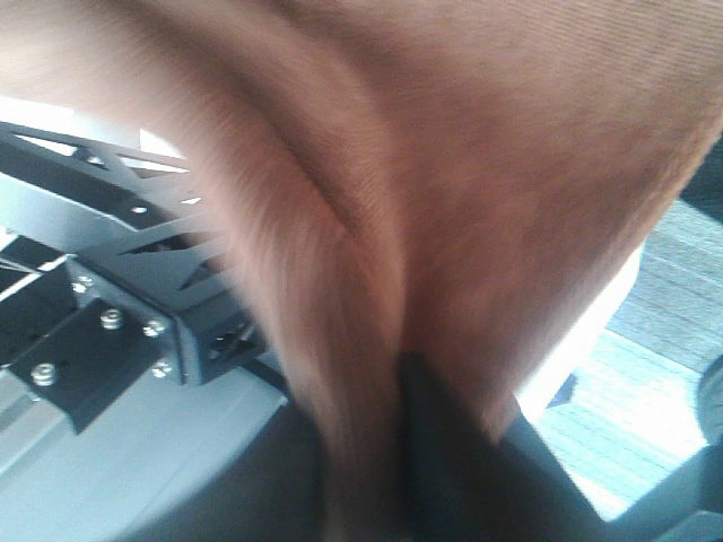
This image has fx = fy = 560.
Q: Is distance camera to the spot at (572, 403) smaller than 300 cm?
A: yes
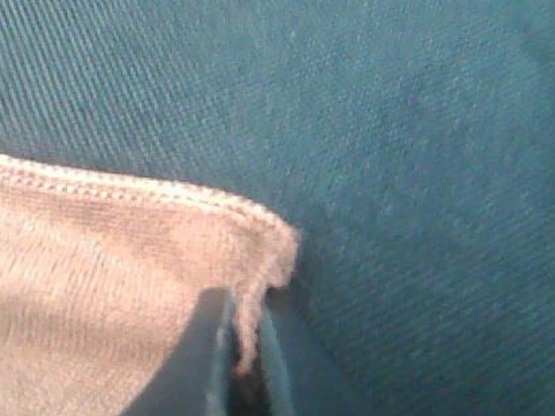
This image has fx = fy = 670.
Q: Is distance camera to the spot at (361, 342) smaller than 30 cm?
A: yes
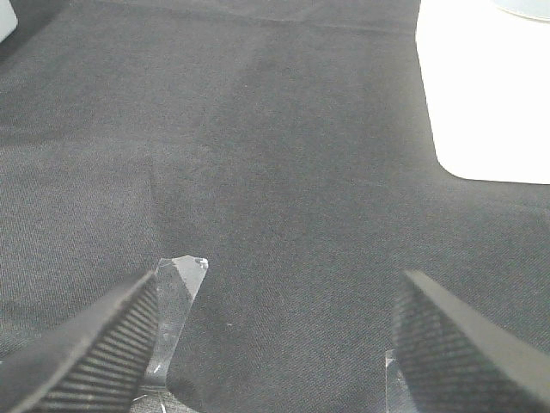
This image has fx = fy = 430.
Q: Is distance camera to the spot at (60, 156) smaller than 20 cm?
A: no
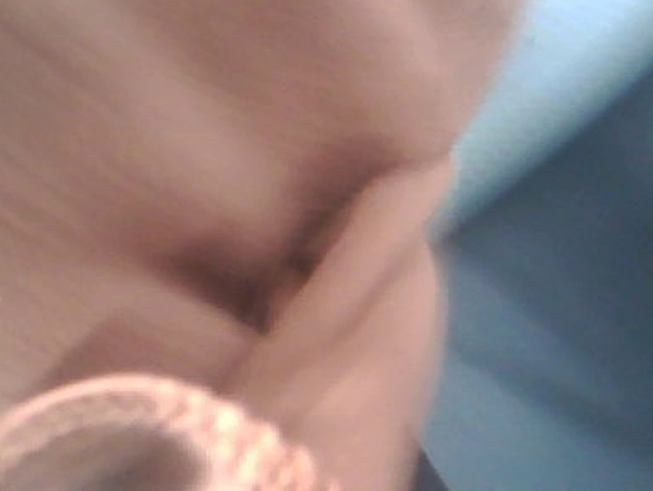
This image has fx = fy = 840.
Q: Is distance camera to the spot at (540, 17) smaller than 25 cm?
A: no
